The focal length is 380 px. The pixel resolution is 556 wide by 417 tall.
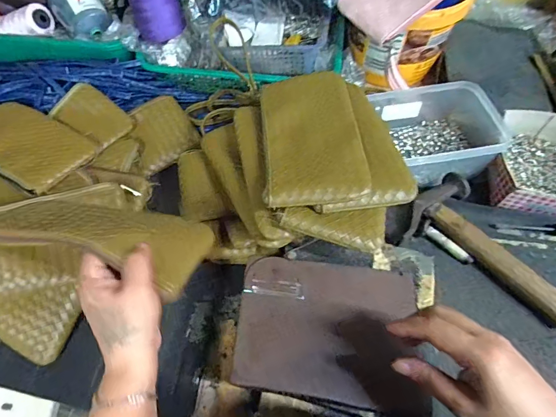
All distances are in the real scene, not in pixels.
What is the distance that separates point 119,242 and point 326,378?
0.236m

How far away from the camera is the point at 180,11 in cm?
62.0

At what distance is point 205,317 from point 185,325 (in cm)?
2.6

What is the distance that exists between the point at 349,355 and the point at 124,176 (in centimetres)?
35.6

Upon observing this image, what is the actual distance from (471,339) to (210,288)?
0.300 m

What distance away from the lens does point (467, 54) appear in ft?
2.262

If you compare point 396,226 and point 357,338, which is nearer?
point 357,338

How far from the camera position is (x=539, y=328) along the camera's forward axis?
0.461 m

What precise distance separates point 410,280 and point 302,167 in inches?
6.55

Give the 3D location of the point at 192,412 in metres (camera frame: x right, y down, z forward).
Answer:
(-0.097, 0.225, 0.422)

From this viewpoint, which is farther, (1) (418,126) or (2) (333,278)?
(1) (418,126)

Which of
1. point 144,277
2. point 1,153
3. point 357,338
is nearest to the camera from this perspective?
point 144,277

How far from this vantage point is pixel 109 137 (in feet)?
1.769

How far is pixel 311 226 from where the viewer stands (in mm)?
402

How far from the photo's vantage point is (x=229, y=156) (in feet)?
1.628

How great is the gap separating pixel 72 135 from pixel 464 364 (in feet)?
1.722

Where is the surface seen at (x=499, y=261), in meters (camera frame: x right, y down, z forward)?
(0.251, 0.060, 0.478)

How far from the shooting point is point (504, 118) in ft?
1.868

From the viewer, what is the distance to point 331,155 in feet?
1.431

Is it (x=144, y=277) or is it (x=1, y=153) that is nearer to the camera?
(x=144, y=277)

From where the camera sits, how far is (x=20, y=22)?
0.594 meters

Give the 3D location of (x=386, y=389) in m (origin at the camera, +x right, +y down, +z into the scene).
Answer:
(0.096, 0.166, 0.374)

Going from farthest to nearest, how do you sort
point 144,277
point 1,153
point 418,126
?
1. point 418,126
2. point 1,153
3. point 144,277
